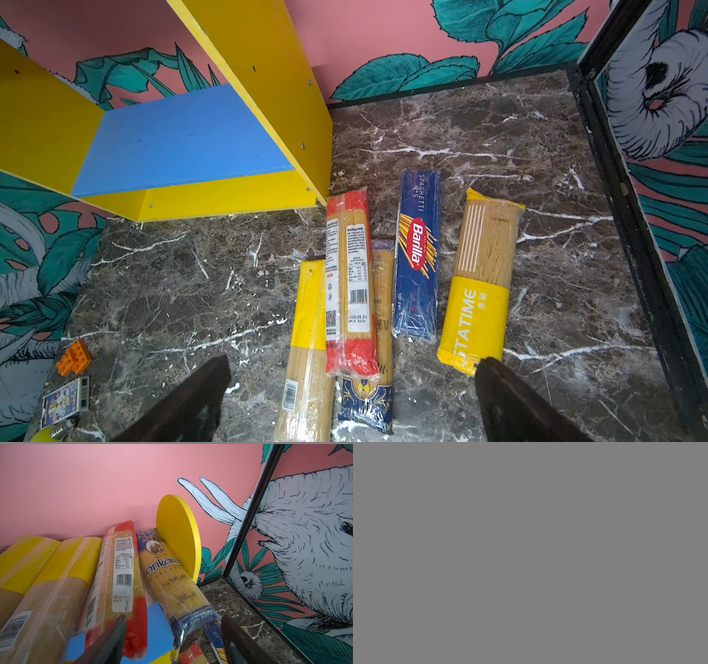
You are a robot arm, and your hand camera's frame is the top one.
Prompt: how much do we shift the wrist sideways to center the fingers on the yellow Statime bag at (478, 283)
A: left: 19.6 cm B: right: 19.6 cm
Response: B

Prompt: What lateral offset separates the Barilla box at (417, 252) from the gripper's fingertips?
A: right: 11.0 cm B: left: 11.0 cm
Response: A

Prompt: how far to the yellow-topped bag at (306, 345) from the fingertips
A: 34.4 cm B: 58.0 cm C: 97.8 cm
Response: A

